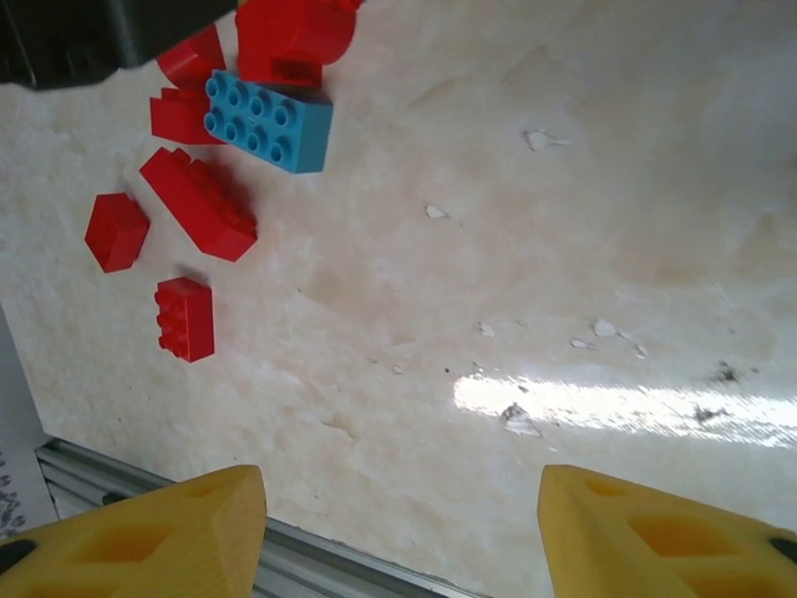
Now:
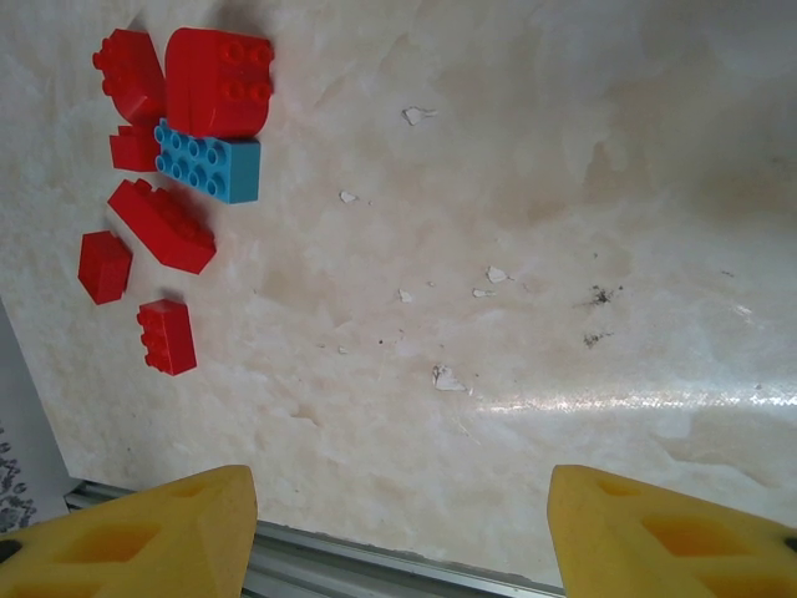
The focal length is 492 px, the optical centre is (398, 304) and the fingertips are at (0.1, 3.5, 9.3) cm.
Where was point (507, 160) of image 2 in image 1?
[646, 211]
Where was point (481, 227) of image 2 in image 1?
[596, 276]
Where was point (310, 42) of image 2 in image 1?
[418, 31]
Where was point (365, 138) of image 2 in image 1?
[469, 153]
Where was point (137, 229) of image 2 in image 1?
[170, 204]
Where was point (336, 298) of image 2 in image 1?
[400, 315]
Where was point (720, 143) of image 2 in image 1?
out of view
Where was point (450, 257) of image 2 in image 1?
[551, 300]
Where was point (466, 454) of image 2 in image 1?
[526, 498]
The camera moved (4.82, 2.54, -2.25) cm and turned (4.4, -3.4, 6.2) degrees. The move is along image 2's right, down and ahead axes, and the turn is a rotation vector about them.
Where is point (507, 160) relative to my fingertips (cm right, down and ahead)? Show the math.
In image 1: (646, 211)
Lens distortion: small
Without the rotation = (646, 211) rotated by (-4.4, 3.4, -6.2) degrees = (670, 219)
Shift in x = 670 - 507 = 163 px
Pixels from centre = 670 - 398 = 272 px
Depth = (focal length * move right - pixels from centre * move ahead) / shift = (492 * 4.82 - 272 * (-2.25)) / 163 = (2371.44 - (-612)) / 163 = 2983.44 / 163 = 18.3 cm
Right of the camera = (x - centre x) * depth / focal length = (507 - 398) * 18.3 / 492 = 4.1 cm
Down from the camera = (y - centre y) * depth / focal length = (160 - 304) * 18.3 / 492 = -5.4 cm
From the fingertips = (right, down, depth) - fingertips = (4.1, -5.4, 18.3) - (0.1, 3.5, 9.3) = (4.0, -8.9, 9.0) cm
If I closed now, would that point be between the fingertips? no
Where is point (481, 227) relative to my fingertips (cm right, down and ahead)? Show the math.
In image 1: (596, 276)
Lens distortion: small
Without the rotation = (596, 276) rotated by (-4.4, 3.4, -6.2) degrees = (628, 290)
Shift in x = 628 - 481 = 147 px
Pixels from centre = 628 - 398 = 230 px
Depth = (focal length * move right - pixels from centre * move ahead) / shift = (492 * 4.82 - 230 * (-2.25)) / 147 = (2371.44 - (-517.5)) / 147 = 2888.94 / 147 = 19.7 cm
Right of the camera = (x - centre x) * depth / focal length = (481 - 398) * 19.7 / 492 = 3.3 cm
Down from the camera = (y - centre y) * depth / focal length = (227 - 304) * 19.7 / 492 = -3.1 cm
From the fingertips = (right, down, depth) - fingertips = (3.3, -3.1, 19.7) - (0.1, 3.5, 9.3) = (3.2, -6.6, 10.4) cm
If I closed now, would that point be between the fingertips? no
